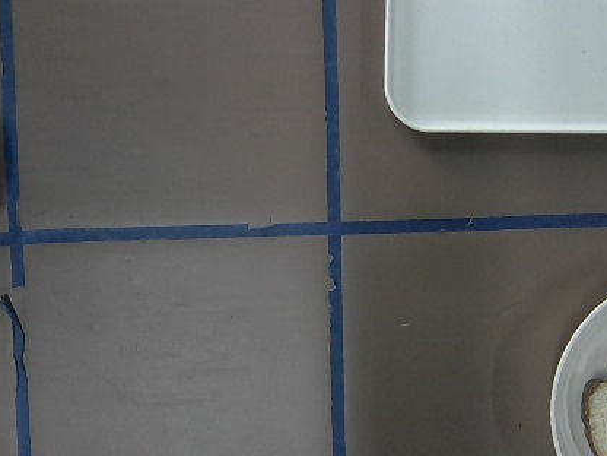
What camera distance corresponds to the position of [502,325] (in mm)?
502

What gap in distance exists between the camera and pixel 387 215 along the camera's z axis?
0.503m

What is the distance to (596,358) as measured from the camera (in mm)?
493

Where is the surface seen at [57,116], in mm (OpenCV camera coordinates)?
(-184, -84, 510)

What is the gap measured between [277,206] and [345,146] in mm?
67

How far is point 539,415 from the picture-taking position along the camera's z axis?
0.502 metres

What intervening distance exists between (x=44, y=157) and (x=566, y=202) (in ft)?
1.284

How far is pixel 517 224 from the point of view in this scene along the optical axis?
0.500 meters

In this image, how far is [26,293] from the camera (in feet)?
1.682

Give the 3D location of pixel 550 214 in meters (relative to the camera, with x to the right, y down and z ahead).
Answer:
(0.183, -0.010, 0.499)

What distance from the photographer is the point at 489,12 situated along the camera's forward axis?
0.497 m

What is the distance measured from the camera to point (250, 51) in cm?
50.4

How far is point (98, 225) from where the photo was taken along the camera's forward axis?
0.510 metres

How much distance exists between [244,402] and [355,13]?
301 mm

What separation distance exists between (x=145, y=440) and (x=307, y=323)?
153mm

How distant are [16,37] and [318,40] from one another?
0.226 meters

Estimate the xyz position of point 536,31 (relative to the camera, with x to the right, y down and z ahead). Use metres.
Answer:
(0.170, -0.143, 0.496)

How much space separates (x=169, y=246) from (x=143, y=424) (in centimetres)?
13.7
